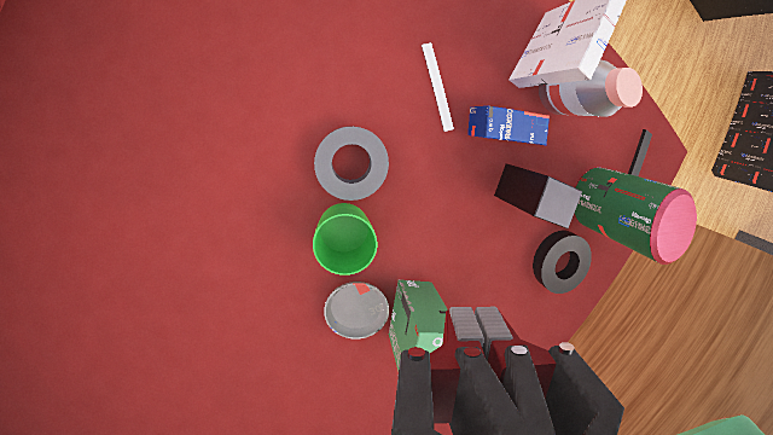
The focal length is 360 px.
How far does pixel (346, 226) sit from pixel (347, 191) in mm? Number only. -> 37
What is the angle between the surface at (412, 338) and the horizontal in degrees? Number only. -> 88
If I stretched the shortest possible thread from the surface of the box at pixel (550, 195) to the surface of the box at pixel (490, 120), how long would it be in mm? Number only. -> 22
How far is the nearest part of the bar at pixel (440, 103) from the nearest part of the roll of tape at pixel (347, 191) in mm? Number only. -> 55
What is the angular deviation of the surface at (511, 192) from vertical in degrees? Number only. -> 0
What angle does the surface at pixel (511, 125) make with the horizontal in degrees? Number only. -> 0
